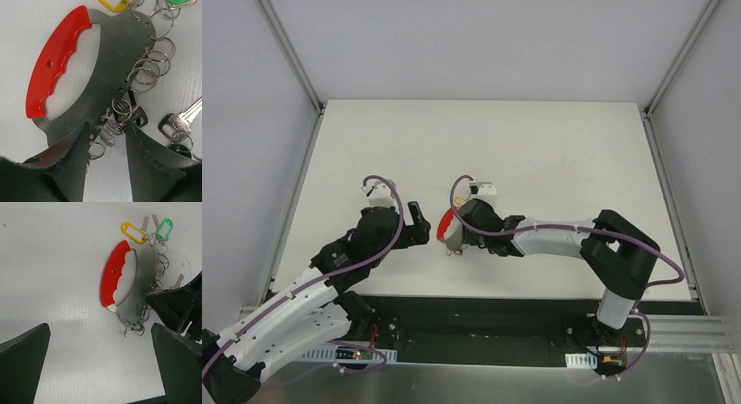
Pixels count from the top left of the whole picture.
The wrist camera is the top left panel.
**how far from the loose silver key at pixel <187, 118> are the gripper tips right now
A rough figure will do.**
7 cm away.

